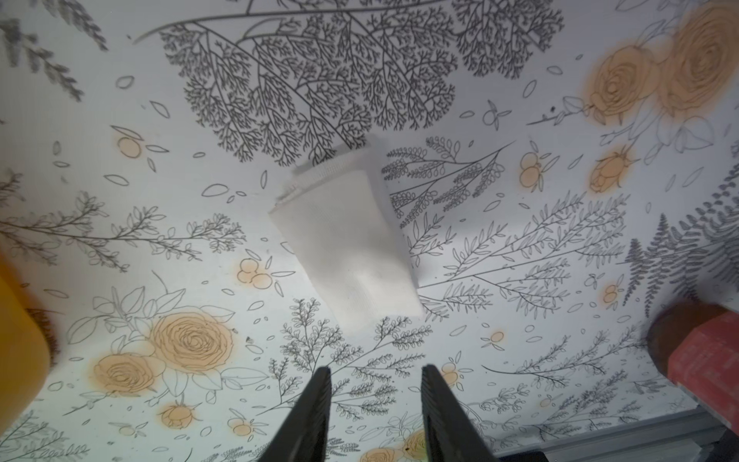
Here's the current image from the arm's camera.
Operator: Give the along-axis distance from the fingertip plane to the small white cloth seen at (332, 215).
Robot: Approximately 49 mm
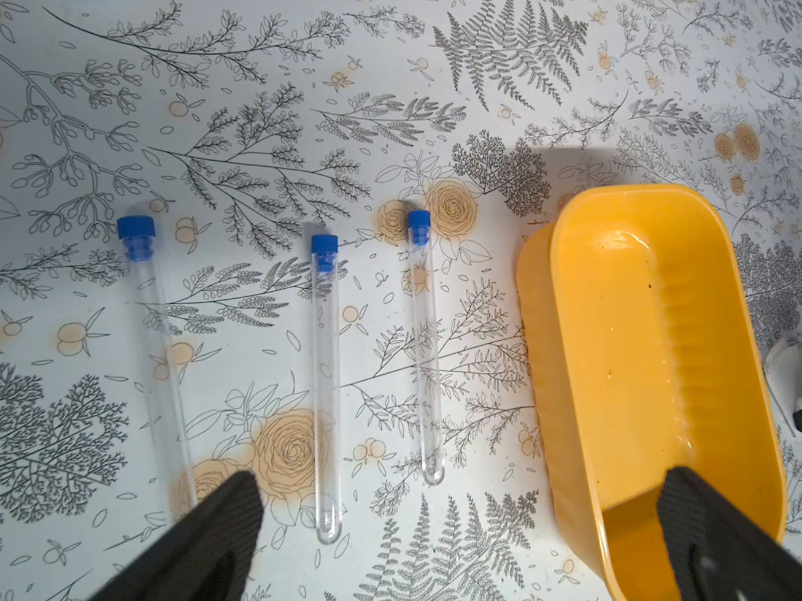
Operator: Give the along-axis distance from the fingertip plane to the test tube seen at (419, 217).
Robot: Approximately 189 mm
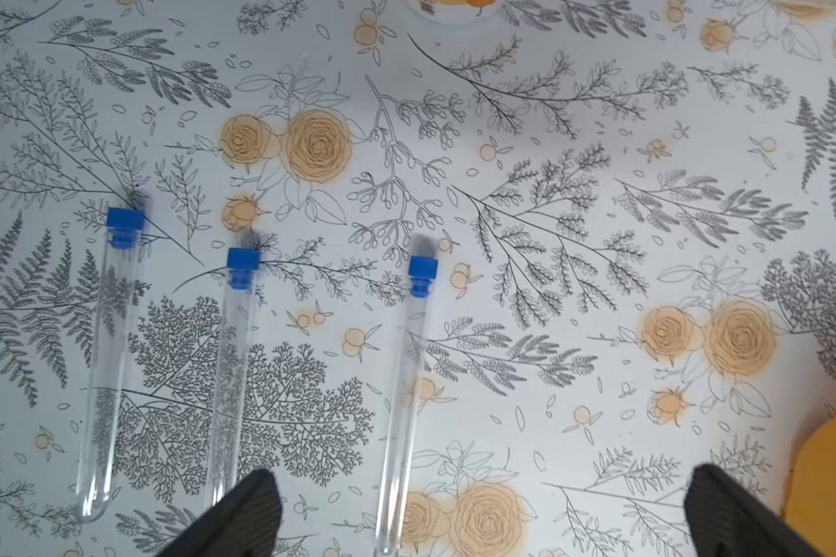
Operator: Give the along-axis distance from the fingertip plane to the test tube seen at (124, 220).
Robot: Approximately 147 mm
